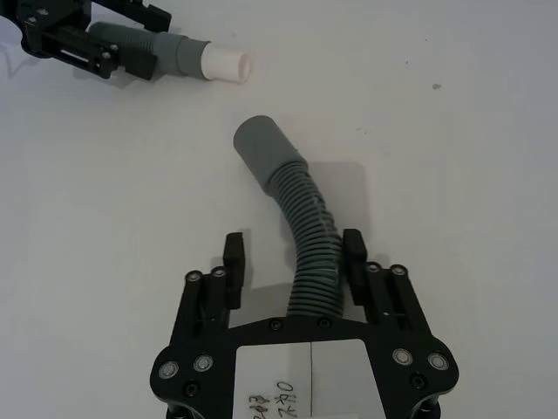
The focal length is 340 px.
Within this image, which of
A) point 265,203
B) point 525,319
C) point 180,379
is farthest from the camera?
point 265,203

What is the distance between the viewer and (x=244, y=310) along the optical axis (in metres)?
0.164

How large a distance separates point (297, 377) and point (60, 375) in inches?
5.16

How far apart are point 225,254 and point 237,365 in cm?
6.4

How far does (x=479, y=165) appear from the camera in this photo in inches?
7.07

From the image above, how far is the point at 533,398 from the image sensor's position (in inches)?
5.25

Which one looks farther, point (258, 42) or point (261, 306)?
point (258, 42)

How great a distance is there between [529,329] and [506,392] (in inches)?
1.12

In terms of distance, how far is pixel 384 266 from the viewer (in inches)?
6.44

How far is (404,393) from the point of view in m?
0.096

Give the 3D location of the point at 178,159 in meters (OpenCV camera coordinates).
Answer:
(-0.063, -0.031, 0.210)

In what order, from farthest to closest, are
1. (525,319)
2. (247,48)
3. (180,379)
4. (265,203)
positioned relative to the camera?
(247,48) → (265,203) → (525,319) → (180,379)

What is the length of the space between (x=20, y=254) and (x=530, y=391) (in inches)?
10.31

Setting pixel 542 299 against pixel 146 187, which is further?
pixel 146 187

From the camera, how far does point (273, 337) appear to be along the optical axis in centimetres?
11.3

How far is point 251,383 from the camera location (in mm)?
99

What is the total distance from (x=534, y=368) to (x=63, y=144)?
0.944 feet

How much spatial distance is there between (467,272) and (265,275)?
9.5 centimetres

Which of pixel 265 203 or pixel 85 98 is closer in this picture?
pixel 265 203

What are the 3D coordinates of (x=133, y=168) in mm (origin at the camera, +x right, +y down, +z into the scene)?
(-91, -26, 212)

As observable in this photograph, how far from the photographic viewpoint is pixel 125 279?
180mm

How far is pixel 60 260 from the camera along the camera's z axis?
0.191 meters

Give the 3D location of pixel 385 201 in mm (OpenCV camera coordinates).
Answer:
(55, -4, 178)
